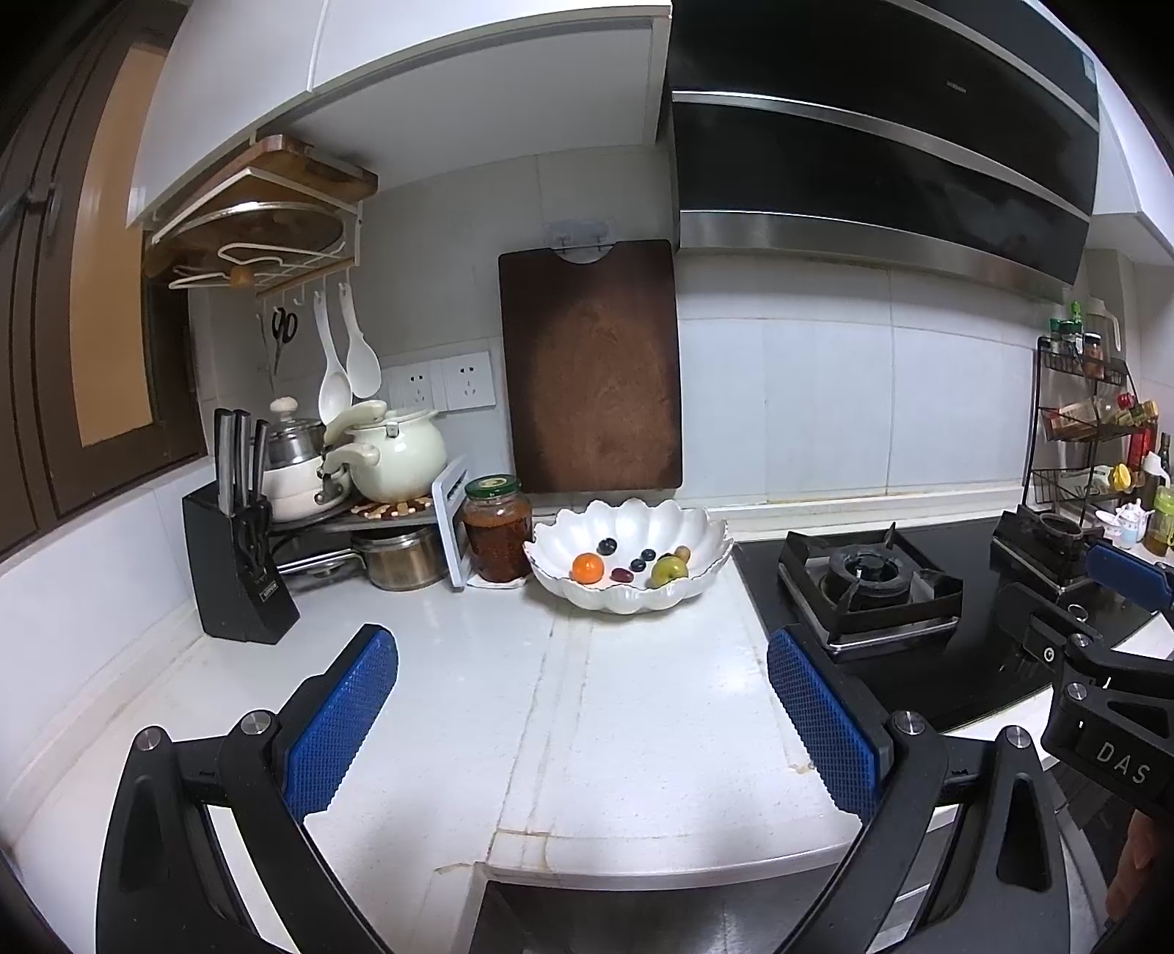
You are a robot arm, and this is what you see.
[INFO] camera depth of the dark wooden cutting board: 67.1 centimetres
[INFO] camera depth of the bowl: 68.7 centimetres
[INFO] camera depth of the tabletop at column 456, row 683: 45.4 centimetres
